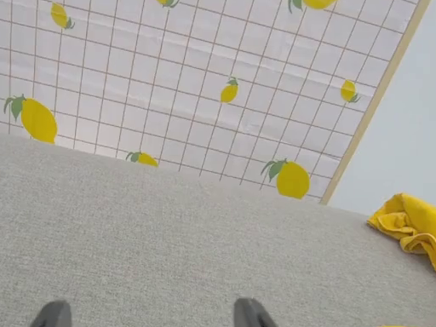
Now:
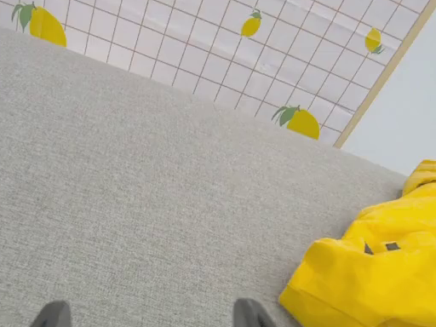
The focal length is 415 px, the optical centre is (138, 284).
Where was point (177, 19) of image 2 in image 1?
[159, 94]
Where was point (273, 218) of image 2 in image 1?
[268, 300]
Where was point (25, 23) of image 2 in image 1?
[16, 114]
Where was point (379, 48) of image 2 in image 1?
[355, 97]
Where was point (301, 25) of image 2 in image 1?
[276, 85]
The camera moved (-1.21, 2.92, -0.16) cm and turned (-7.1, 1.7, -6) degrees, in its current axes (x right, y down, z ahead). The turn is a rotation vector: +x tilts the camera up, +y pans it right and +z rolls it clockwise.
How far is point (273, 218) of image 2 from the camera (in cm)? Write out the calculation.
Same point in image 1: (268, 300)
Lens distortion: small
With the camera's turn undone = (268, 300) rotated by (7.1, -1.7, 6) degrees = (255, 261)
Shift in y = 261 - 218 = 43 px
Pixels from centre = 261 - 284 = -23 px
Depth = (focal length × move down - pixels from centre × move ahead) / shift = (415 × 2.92 - (-23) × (-0.16)) / 43 = (1211.8 - 3.68) / 43 = 1208.12 / 43 = 28.1 cm
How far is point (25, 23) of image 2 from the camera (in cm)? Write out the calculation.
Same point in image 1: (16, 114)
Lens distortion: too large to triangulate
Estimated depth ≈ 82.3 cm
